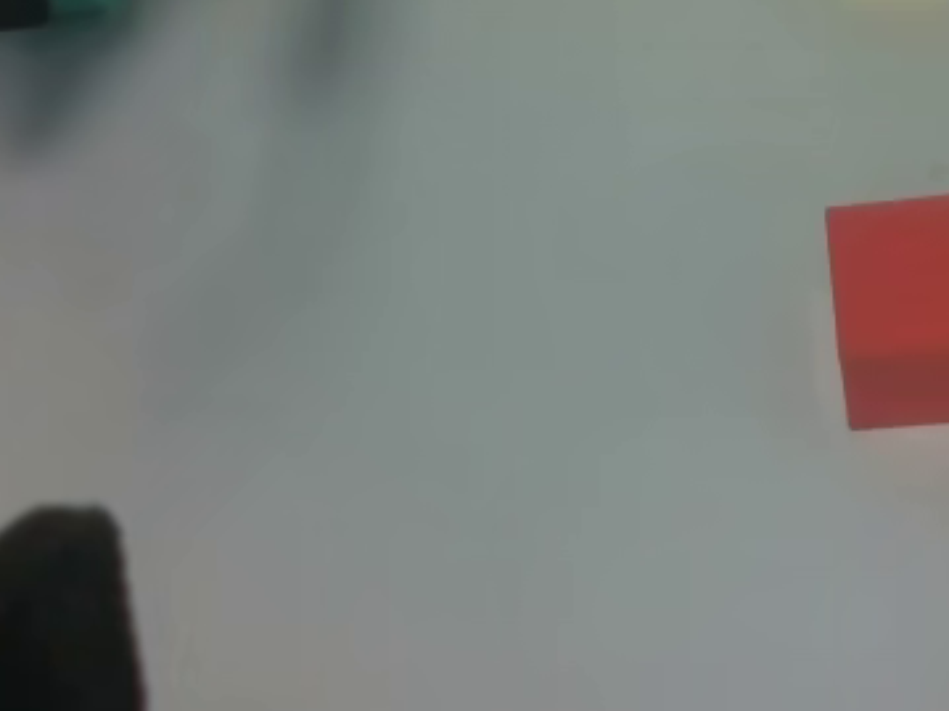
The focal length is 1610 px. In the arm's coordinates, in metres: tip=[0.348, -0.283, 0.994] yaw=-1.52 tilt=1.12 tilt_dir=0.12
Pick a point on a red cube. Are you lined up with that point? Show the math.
Red cube: pixel (926, 307)
Spot straight below the gripper: below the picture
Gap right in the picture ≈ 0.045 m
Gap up in the picture ≈ 0.157 m
Picture right, in the arm's axes = (cos(yaw), sin(yaw)) = (cos(-1.52), sin(-1.52)) = (0.051, -0.999)
Picture up, in the arm's axes = (-sin(yaw), cos(yaw)) = (0.999, 0.051)
Move = gap right × picture right + gap up × picture up = 0.045 × (0.051, -0.999) + 0.157 × (0.999, 0.051) = (0.159, -0.037) m
New position = tip + move = (0.348, -0.283) + (0.159, -0.037) = (0.507, -0.320) m
Distance to move = √(0.159² + (-0.037)²) = 0.163 m
Lined up (within 0.02 m)? 0.163 ≥ 0.02, so no
